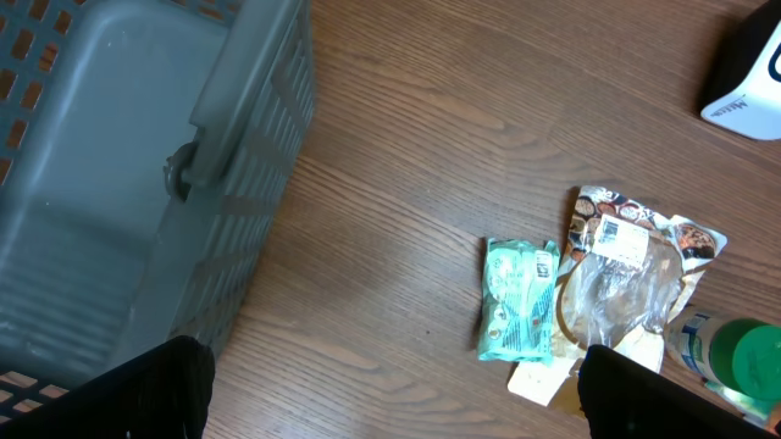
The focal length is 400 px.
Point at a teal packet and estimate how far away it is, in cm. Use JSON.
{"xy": [521, 264], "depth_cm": 39.0}
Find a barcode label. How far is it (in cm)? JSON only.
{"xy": [622, 237], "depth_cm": 38.3}
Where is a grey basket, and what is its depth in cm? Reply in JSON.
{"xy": [139, 77], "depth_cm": 38.1}
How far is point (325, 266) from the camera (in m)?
0.406
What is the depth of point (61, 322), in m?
0.366
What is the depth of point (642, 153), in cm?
42.1
